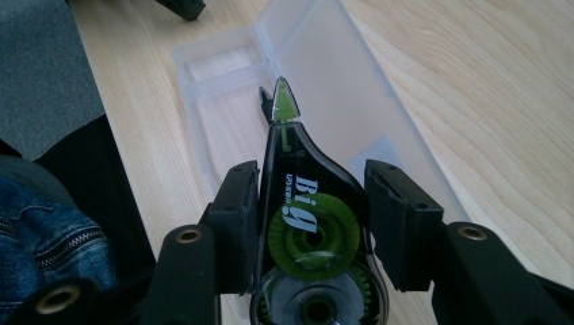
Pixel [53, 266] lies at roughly 22 centimetres from the camera.
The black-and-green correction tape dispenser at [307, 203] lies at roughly 9 centimetres from the camera.
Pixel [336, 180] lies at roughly 9 centimetres from the camera.
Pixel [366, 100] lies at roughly 23 centimetres from the camera.
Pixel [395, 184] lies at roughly 8 centimetres from the camera.
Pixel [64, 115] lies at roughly 100 centimetres from the camera.
